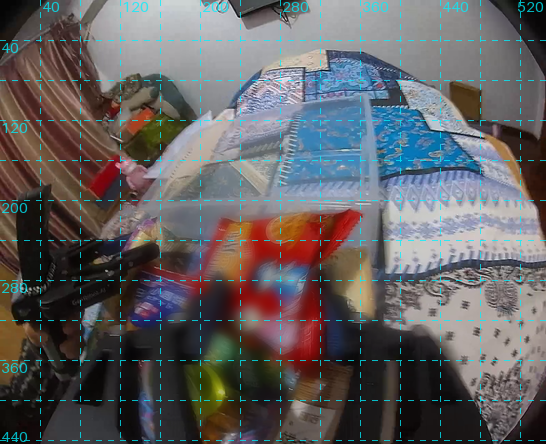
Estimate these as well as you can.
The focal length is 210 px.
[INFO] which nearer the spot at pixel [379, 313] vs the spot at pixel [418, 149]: the spot at pixel [379, 313]
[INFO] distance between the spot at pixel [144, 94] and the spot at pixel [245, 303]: 71 inches
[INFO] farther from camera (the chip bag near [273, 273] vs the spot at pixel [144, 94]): the spot at pixel [144, 94]
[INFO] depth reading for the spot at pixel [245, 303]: 4 inches
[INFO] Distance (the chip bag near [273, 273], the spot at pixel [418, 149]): 9 inches
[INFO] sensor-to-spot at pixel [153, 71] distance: 47 inches
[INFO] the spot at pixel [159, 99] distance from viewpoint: 50 inches
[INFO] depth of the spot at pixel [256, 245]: 5 inches
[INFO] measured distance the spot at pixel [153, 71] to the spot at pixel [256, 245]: 75 inches
